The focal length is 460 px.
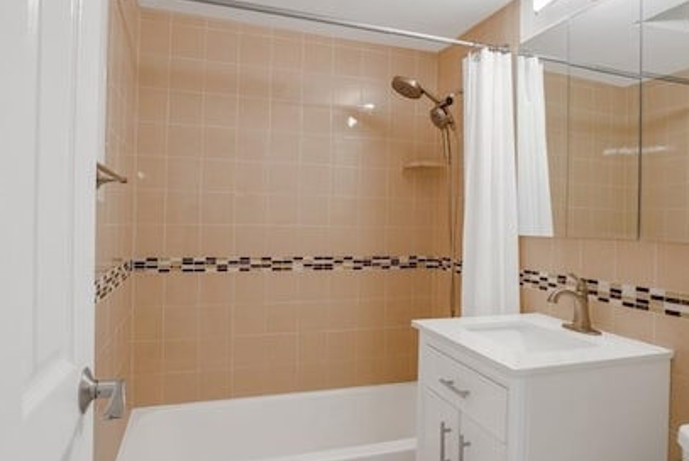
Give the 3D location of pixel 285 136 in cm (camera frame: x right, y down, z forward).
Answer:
(-31, -51, 256)

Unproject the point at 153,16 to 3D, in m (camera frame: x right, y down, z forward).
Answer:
(-0.93, -1.06, 2.39)

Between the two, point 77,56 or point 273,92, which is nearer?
point 77,56

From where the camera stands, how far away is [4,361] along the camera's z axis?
19.2 inches

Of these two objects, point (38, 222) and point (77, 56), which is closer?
point (38, 222)

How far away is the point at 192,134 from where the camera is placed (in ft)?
8.02

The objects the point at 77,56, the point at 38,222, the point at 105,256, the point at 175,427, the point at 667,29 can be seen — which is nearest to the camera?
the point at 38,222

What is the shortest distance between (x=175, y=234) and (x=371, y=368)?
1.29 meters

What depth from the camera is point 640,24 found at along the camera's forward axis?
4.67ft

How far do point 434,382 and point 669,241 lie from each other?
87 cm

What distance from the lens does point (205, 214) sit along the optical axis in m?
2.48

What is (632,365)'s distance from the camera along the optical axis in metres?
1.25

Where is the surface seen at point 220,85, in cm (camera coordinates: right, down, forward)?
(-62, -75, 247)

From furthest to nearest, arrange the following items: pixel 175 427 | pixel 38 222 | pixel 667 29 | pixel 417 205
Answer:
pixel 417 205 → pixel 175 427 → pixel 667 29 → pixel 38 222

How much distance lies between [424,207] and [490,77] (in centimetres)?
103

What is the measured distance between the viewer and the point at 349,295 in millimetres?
2670

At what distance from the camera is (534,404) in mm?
1167

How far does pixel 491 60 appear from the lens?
1911 mm

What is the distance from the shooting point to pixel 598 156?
1.64 meters

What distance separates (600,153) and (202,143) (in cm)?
187

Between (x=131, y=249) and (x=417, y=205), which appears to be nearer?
(x=131, y=249)

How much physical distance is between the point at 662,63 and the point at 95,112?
1548mm

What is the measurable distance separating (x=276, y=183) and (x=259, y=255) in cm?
39
